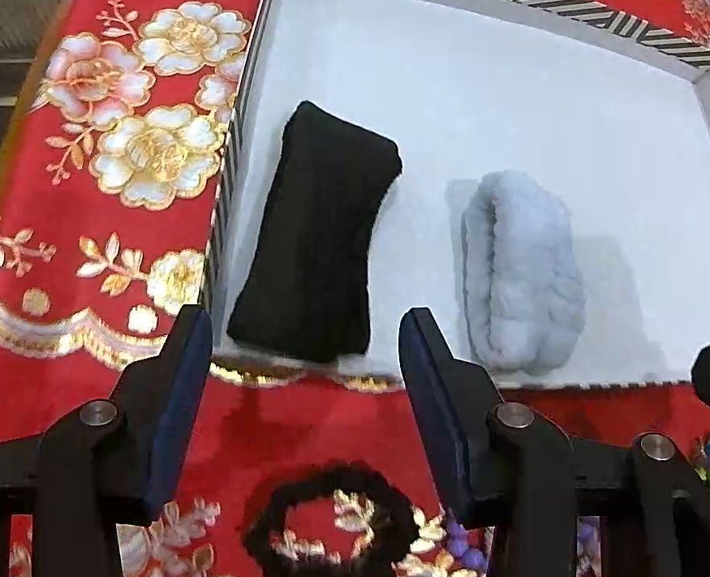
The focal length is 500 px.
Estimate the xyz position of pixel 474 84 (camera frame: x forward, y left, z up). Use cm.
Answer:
(26.0, -7.0, 11.2)

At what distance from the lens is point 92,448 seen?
0.229 ft

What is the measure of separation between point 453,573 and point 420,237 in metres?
0.159

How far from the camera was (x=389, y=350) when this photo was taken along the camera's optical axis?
0.712 ft

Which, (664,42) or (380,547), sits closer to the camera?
(380,547)

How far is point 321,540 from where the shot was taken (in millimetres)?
195

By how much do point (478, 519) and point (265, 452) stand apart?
5.57 inches

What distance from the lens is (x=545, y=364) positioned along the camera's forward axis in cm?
20.2

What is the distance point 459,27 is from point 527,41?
47 mm

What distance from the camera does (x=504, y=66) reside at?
26.8 centimetres

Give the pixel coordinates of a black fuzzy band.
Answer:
[318, 240]

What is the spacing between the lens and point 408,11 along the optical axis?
266 mm

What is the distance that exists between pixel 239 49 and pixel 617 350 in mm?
258

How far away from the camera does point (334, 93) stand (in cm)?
24.4

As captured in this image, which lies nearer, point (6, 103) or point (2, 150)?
point (2, 150)

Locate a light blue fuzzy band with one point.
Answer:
(521, 273)

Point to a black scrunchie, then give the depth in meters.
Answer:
(330,528), 0.197 meters

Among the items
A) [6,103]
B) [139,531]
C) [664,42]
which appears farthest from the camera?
[6,103]

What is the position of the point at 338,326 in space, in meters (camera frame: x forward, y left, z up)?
(0.191, 0.006, -0.015)

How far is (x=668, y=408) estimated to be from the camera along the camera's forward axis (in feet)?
0.777
